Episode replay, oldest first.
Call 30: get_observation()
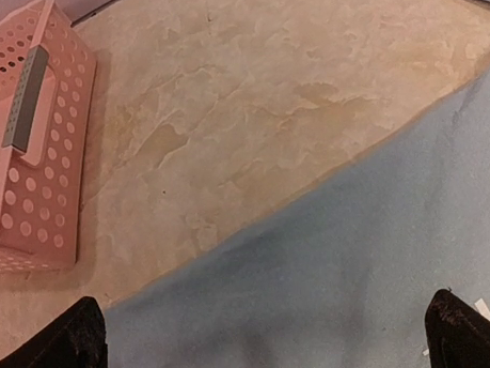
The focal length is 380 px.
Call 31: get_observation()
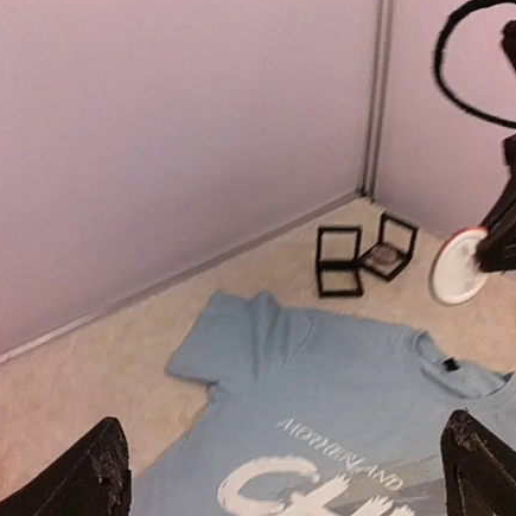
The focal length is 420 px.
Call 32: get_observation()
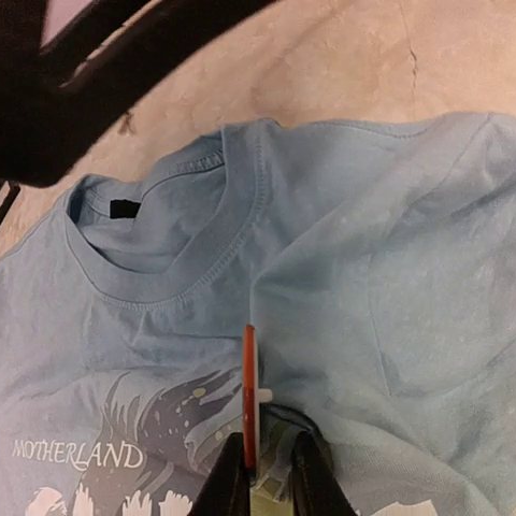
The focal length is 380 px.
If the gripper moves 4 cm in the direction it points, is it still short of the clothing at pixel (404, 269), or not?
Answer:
Yes.
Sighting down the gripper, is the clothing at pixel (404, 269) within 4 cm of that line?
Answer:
No.
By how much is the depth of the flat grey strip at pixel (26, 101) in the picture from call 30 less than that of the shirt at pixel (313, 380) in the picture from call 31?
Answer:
29.4 cm.
